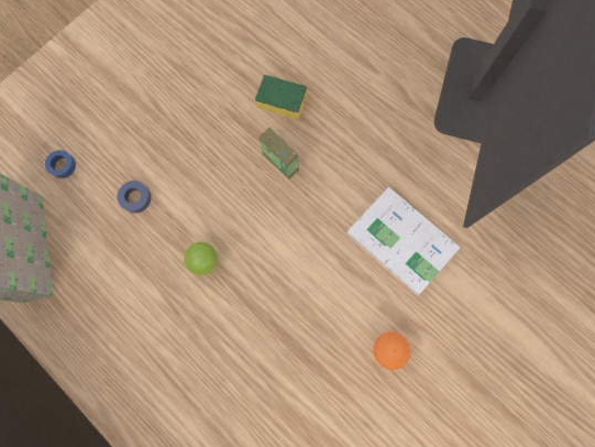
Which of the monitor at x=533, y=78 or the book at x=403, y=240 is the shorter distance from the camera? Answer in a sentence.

I'd say the monitor.

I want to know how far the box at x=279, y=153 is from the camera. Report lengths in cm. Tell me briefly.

85.9 centimeters or so.

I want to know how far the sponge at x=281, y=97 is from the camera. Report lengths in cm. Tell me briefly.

Looks like 94.0 centimeters.

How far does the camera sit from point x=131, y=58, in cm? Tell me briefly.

100.7 centimeters from the camera.

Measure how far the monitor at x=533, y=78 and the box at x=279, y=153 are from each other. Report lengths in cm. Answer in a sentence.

I get 41.5 centimeters.

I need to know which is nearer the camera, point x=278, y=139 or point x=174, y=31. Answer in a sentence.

Point x=278, y=139 is nearer.

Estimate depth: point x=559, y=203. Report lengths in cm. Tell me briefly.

Approximately 91.6 centimeters.

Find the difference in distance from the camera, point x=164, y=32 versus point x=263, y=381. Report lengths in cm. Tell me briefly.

Close to 17.0 centimeters.

